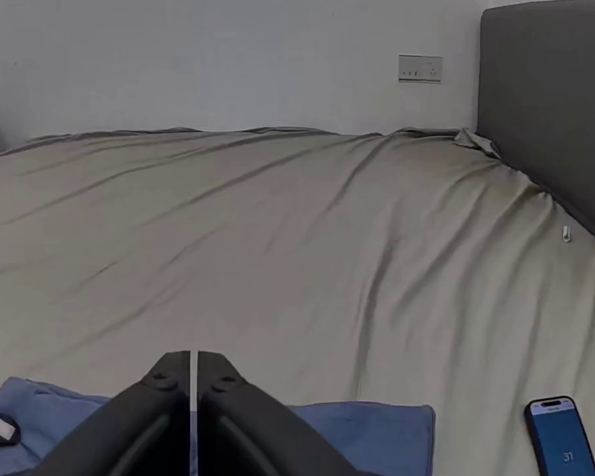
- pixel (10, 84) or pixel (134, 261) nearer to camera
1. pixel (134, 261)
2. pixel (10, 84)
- 1
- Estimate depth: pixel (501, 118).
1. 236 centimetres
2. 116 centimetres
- 2
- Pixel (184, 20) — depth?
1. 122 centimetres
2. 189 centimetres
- 1
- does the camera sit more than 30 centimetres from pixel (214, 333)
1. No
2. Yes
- 2
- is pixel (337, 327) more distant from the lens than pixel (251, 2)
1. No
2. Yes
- 1
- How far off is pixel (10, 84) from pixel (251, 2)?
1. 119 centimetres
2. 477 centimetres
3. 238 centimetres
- 1
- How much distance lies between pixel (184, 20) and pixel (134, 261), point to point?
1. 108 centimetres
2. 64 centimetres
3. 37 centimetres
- 1
